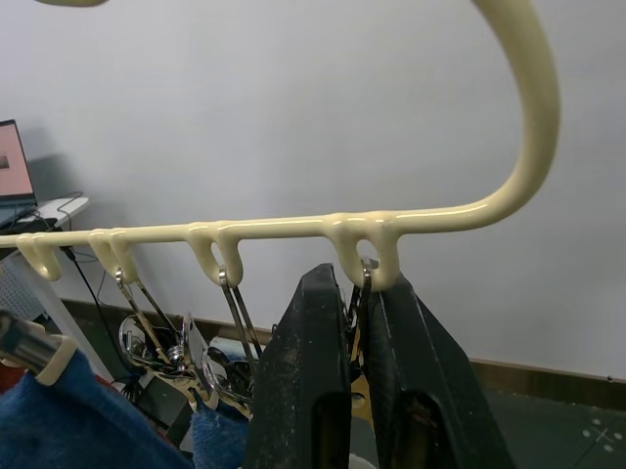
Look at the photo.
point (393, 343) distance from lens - 6.7 centimeters
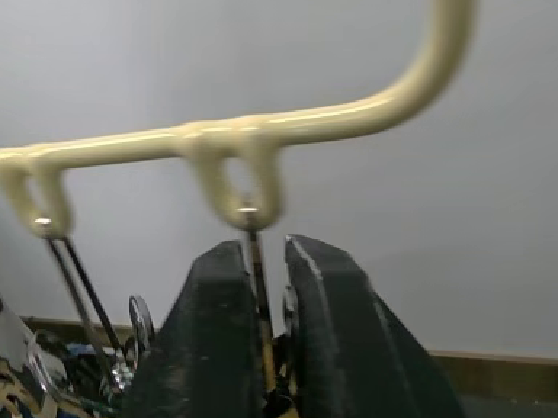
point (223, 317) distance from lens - 7.4 centimeters
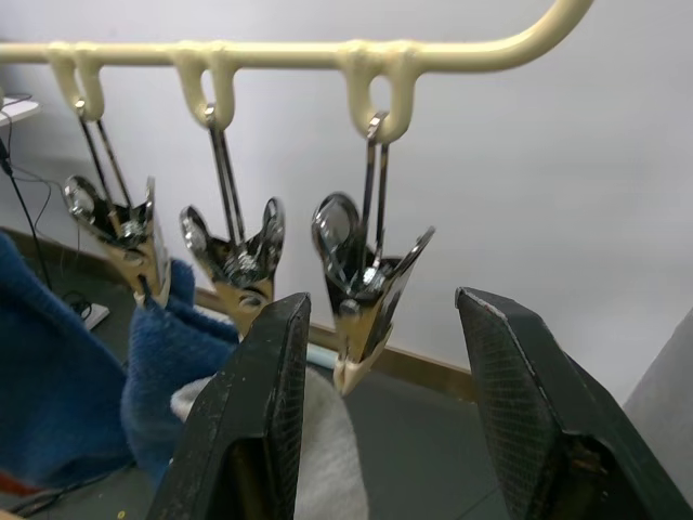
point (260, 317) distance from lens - 8.7 centimeters
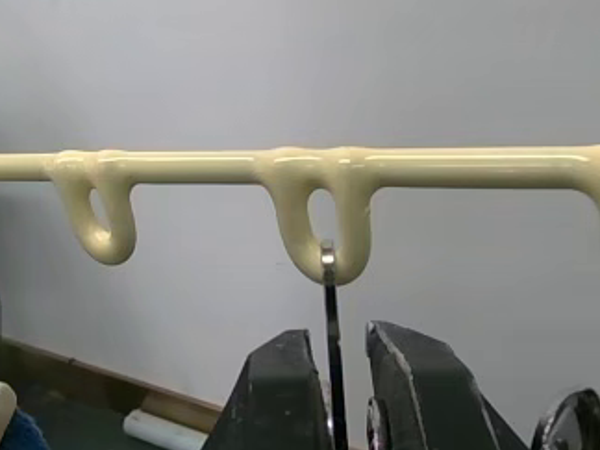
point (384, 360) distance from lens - 9.0 centimeters
